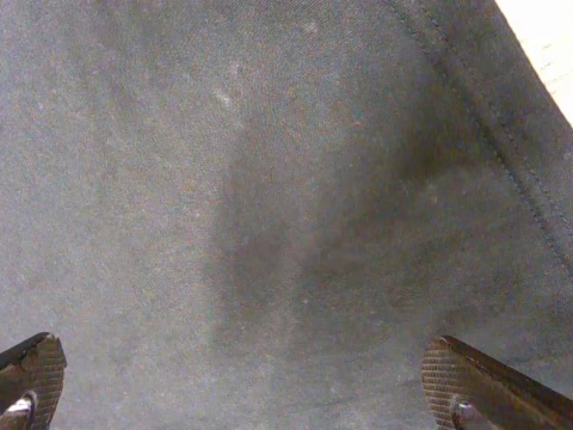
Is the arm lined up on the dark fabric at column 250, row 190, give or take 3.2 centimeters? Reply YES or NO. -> YES
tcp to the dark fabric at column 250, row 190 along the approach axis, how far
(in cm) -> about 7.9 centimeters
